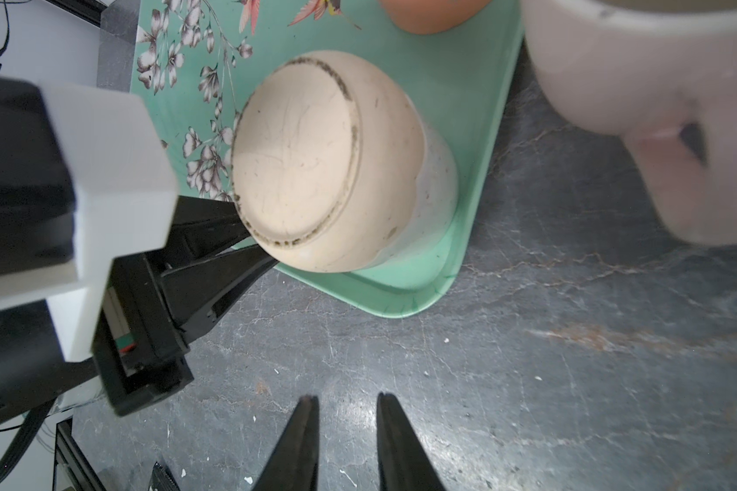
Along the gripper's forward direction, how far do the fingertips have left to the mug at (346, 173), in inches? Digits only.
1.4
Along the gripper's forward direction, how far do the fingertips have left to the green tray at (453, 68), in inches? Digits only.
5.2
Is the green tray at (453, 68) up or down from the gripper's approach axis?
up
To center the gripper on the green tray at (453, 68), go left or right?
right
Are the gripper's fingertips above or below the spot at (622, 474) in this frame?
above
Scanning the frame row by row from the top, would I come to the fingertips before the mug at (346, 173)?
no
